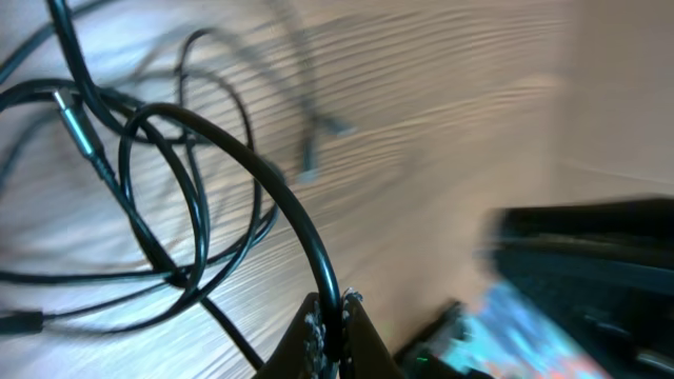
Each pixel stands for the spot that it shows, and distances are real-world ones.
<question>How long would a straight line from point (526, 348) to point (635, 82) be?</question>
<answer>83.7cm</answer>
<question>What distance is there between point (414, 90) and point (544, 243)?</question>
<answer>33.1cm</answer>
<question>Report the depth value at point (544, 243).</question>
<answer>13.8cm</answer>
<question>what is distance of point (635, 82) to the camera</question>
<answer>65.5cm</answer>
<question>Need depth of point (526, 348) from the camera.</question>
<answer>108.6cm</answer>
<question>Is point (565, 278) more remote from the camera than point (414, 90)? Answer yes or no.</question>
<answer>no</answer>
